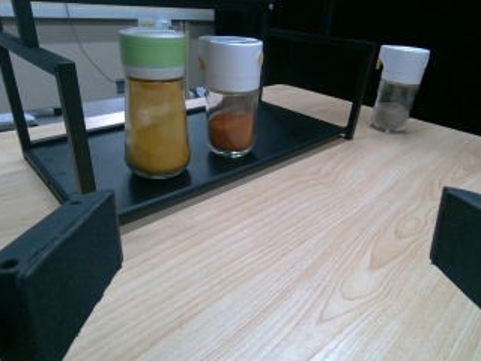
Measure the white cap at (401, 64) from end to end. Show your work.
Physical span: about 6.8 cm
Edge pixels: (380, 62), (424, 67)
Span in pixels = sqrt((424 - 380)^2 + (67 - 62)^2) = 44 px
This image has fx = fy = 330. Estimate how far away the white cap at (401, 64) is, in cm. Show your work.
Distance = focal length * physical span / span in pixels = 330 * 6.8 / 44 = 51.0 cm
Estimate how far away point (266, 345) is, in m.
0.194
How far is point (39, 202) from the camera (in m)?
0.325
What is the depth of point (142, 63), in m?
0.308
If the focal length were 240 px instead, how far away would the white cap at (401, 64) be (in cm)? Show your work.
Distance = focal length * physical span / span in pixels = 240 * 6.8 / 44 = 37.1 cm
